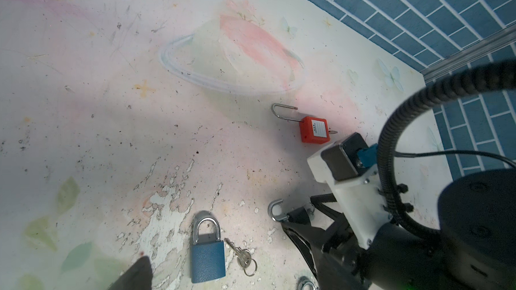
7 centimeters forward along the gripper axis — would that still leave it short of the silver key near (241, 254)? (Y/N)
Y
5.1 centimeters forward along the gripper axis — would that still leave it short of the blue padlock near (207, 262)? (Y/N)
Y
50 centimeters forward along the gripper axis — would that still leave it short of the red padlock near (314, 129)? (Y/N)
N
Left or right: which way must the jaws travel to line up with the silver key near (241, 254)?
Right, that's it.
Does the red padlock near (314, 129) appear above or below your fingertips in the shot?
In the shot, the red padlock near (314, 129) is above the fingertips.
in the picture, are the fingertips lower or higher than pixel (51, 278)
The fingertips are higher in the picture.
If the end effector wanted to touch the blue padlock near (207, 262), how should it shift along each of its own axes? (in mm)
Go 26 millimeters left, 105 millimeters down and 76 millimeters forward.
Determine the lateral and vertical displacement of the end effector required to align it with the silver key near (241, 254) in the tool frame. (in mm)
To center the silver key near (241, 254) on the tool axis, the gripper moves 12 millimeters right and 125 millimeters down.
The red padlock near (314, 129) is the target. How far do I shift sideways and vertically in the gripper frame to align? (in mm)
The sideways and vertical offset from the gripper's axis to the red padlock near (314, 129) is 141 millimeters right and 26 millimeters down.
